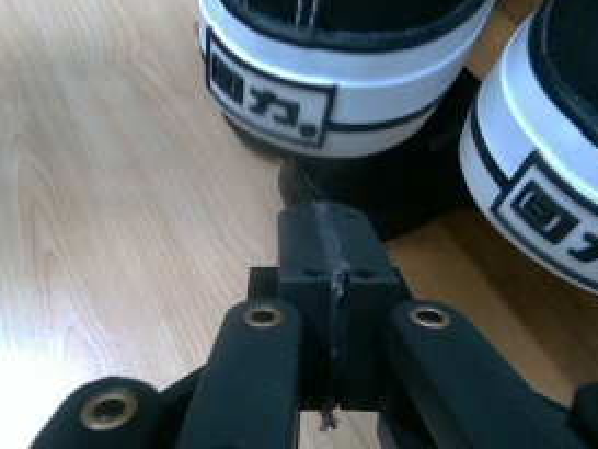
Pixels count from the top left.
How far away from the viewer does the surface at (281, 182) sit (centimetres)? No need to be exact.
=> 32
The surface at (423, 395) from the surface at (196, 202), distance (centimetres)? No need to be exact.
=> 29
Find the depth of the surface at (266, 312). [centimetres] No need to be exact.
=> 8
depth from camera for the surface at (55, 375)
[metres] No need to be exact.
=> 0.27
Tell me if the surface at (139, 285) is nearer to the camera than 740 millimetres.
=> Yes.
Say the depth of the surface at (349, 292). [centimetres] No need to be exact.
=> 8
